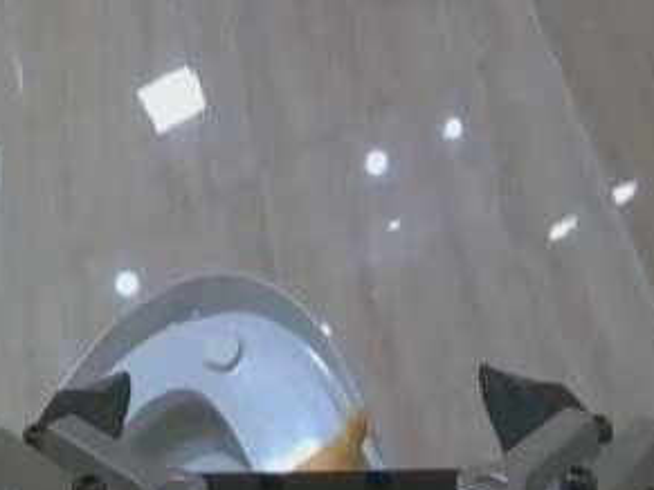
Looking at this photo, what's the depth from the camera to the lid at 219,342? Roughly 63.4 centimetres
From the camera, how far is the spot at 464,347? Roughly 85.7 centimetres
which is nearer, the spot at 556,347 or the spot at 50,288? The spot at 556,347
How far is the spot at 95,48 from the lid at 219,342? Roughly 68.3 centimetres
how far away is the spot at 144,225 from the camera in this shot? Roughly 105.1 centimetres
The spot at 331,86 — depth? Roughly 103.6 centimetres
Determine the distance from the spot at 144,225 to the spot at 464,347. Roughly 47.7 centimetres
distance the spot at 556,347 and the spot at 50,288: Roughly 70.1 centimetres
